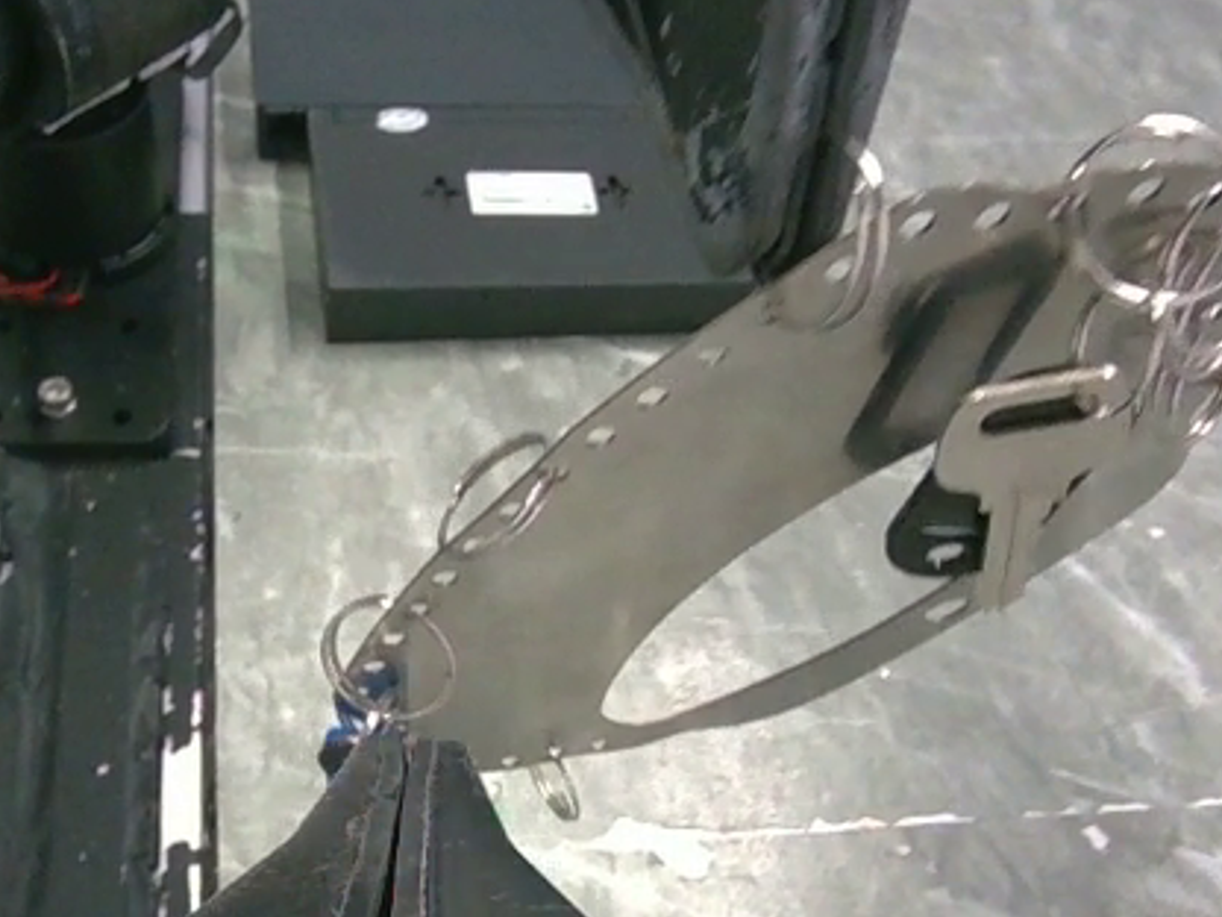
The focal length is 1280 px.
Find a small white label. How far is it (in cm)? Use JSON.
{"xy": [509, 192], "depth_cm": 46.4}
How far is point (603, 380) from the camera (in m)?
0.452
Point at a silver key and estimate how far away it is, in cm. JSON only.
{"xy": [1035, 433], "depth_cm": 17.1}
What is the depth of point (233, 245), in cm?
47.0
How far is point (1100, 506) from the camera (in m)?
0.188
